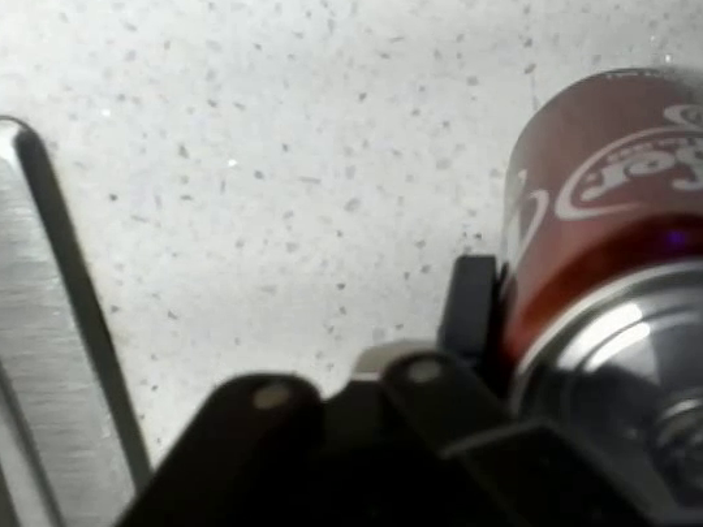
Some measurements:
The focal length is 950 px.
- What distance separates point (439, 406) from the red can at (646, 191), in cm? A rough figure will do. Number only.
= 5
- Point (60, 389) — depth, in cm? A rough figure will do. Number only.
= 28
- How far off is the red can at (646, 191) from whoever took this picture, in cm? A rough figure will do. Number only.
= 14
